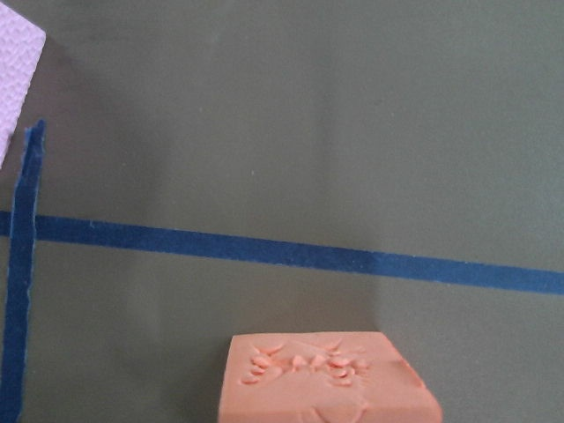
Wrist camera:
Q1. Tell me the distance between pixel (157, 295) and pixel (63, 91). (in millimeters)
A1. ~88mm

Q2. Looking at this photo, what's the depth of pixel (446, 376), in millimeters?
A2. ~174mm

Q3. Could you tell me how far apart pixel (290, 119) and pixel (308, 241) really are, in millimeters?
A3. ~50mm

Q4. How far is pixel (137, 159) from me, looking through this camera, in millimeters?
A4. ~161mm

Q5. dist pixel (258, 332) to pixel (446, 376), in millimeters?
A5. ~82mm

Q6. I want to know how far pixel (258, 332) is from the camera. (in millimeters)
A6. ~168mm

